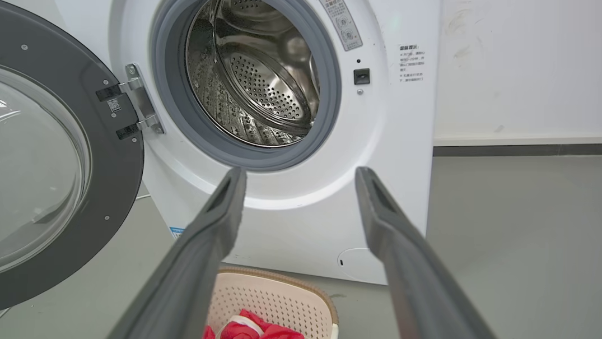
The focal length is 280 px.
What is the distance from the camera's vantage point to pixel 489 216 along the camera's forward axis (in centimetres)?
76.6

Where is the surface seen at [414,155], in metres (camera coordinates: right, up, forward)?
(0.172, 0.022, 0.423)

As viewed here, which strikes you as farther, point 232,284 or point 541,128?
point 541,128

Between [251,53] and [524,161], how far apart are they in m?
0.968

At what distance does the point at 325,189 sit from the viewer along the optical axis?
0.520 m

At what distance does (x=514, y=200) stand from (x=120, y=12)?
1041 mm

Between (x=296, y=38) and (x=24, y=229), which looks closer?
(x=24, y=229)

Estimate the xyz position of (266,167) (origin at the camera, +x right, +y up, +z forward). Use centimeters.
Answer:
(-6.8, 0.4, 53.6)

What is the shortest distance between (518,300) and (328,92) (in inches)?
22.77

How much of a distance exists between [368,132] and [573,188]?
0.776 meters

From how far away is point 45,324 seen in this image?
0.695 m

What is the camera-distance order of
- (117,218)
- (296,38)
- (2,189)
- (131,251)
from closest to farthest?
(2,189), (117,218), (296,38), (131,251)

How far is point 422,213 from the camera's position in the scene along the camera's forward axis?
0.478 m

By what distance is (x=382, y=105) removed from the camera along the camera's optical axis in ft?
1.335

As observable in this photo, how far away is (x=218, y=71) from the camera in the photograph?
2.763ft

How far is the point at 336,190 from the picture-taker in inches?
19.69

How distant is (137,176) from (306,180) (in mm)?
328

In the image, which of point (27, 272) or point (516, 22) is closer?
point (27, 272)

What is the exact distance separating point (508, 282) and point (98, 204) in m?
0.841

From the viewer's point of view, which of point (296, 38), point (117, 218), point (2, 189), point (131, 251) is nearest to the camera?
point (2, 189)

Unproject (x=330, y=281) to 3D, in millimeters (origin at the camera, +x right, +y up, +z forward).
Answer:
(69, -267, 674)

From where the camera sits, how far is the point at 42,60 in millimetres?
379

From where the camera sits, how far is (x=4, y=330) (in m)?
0.693
